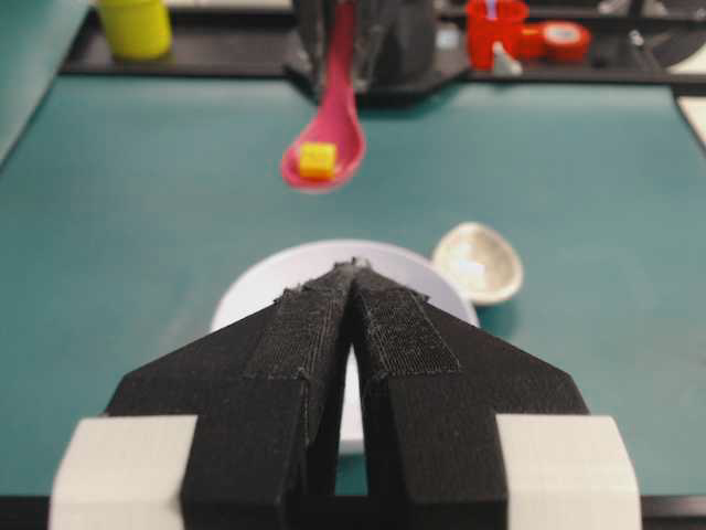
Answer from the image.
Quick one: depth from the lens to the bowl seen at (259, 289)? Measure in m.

about 0.467m

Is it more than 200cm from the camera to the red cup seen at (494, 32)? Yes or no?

no

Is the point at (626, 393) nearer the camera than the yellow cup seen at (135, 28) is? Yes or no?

yes

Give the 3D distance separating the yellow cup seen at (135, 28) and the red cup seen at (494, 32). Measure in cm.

about 40.5cm

